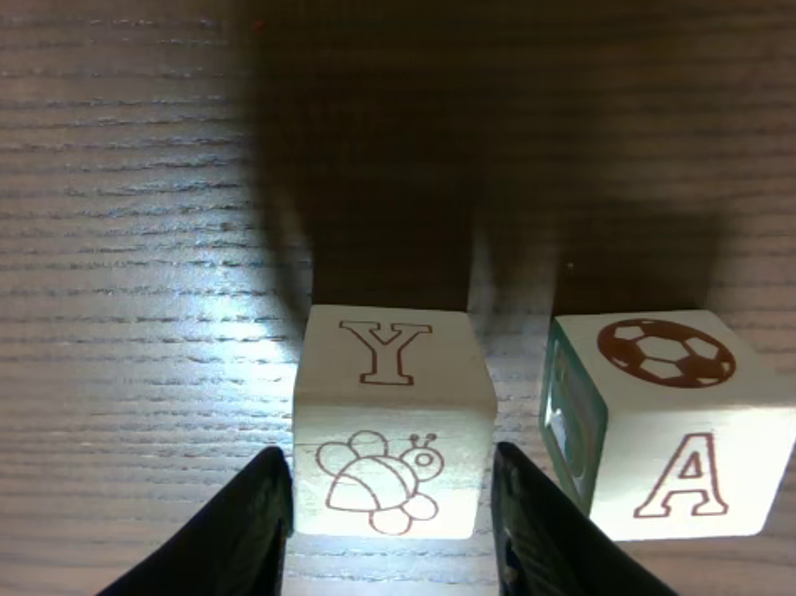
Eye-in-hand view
Q1. How much do the fingers need to go left or right to get in line with the block at 394,402? (Unit: centimetres)
A1. 0.2 cm right

Q2. What vertical offset, in the gripper frame, lies between the bee and the gripper's approach axis? (Unit: centimetres)
A2. 0.9 cm up

Q3. In the gripper's frame, where vertically is the block at 394,402 compared with the gripper's line of pointing? (Unit: centimetres)
A3. 2.3 cm up

